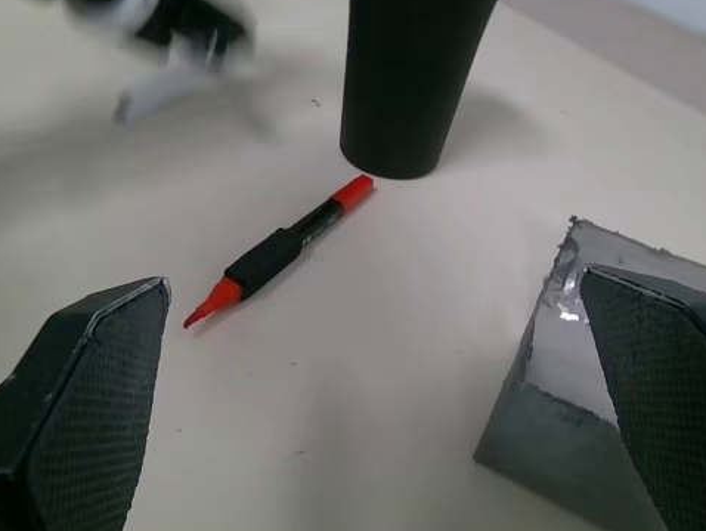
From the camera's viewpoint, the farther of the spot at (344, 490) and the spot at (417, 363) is the spot at (417, 363).
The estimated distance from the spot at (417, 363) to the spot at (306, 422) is 5 cm.
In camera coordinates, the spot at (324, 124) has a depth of 36 cm.
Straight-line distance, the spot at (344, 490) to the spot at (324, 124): 24 cm.
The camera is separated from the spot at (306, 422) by 20 cm.
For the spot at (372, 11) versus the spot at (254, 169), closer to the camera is the spot at (372, 11).
